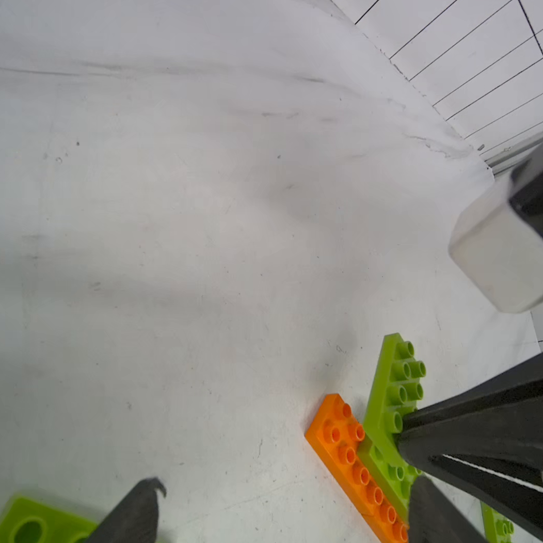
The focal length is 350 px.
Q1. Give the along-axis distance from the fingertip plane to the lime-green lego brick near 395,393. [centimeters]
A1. approximately 8.3 cm

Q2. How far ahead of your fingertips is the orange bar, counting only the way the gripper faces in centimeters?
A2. approximately 8.4 cm

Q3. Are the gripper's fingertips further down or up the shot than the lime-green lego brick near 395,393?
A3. down

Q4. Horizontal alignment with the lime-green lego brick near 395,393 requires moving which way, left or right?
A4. right

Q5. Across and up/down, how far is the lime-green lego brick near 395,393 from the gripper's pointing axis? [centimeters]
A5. right by 7.0 cm and down by 4.2 cm

